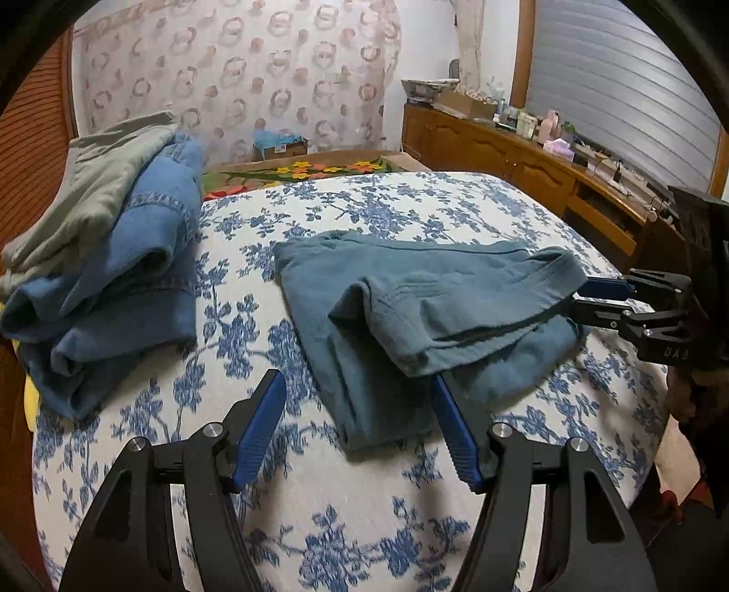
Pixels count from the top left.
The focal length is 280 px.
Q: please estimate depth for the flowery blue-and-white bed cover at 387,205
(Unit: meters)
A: 0.311
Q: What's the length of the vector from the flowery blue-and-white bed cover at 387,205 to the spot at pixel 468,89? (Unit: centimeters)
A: 201.4
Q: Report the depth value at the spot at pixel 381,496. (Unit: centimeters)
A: 11.2
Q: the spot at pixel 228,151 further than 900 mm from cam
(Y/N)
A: Y.
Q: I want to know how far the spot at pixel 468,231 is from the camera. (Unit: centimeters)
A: 28.3
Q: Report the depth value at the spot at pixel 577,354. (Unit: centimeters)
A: 17.3
